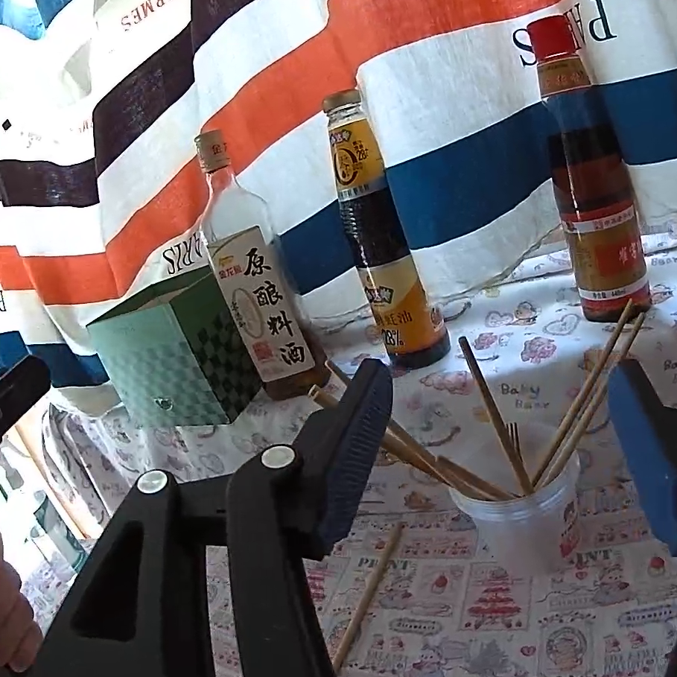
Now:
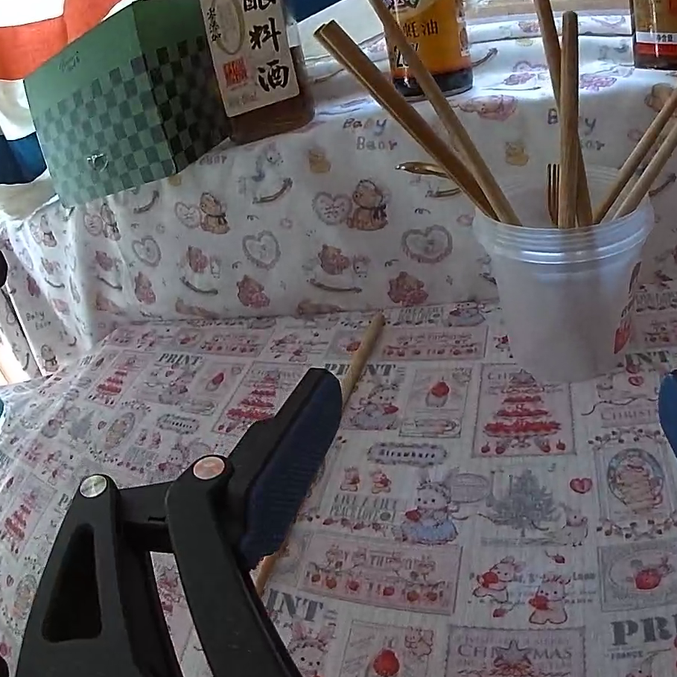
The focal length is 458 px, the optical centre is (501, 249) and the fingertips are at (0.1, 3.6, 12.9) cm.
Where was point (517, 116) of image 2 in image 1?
[477, 390]
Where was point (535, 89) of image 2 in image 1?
[494, 358]
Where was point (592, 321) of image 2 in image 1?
[538, 544]
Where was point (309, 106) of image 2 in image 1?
[326, 362]
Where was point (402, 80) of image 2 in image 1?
[394, 355]
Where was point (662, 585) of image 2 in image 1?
out of view
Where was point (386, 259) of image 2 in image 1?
[399, 483]
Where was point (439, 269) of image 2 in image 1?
[441, 489]
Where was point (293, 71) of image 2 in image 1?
[307, 348]
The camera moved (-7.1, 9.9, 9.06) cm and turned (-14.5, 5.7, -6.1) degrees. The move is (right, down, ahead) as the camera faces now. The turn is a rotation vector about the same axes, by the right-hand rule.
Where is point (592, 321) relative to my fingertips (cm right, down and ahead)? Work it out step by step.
Same point in image 1: (538, 544)
Lens distortion: large, but it has little effect on this depth
With the camera's turn undone = (538, 544) rotated by (14.5, -5.7, 6.1) degrees = (468, 400)
Shift in x = 468 − 592 = -124 px
Pixels from centre = 468 − 501 = -33 px
Depth = (focal length × move right − pixels from centre × move ahead) / shift = (458 × (-7.1) − (-33) × 9.06) / (-124) = (-3251.8 − (-298.98)) / (-124) = -2952.82 / (-124) = 23.8 cm
Right of the camera = (x − centre x) × depth / focal length = (592 − 501) × 23.8 / 458 = 4.7 cm
Down from the camera = (y − centre y) × depth / focal length = (321 − 249) × 23.8 / 458 = 3.7 cm
From the fingertips = (right, down, depth) − fingertips = (4.7, 3.7, 23.8) − (0.1, 3.6, 12.9) = (4.6, 0.1, 10.9) cm
Between the fingers? no
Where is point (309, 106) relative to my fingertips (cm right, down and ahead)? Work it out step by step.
Same point in image 1: (326, 362)
Lens distortion: too large to triangulate
Depth ≈ 30.4 cm
Right of the camera ≈ -14.1 cm
Down from the camera ≈ -10.5 cm
From the fingertips = (right, down, depth) − fingertips = (-14.1, -10.5, 30.4) − (0.1, 3.6, 12.9) = (-14.2, -14.1, 17.5) cm
Between the fingers? no
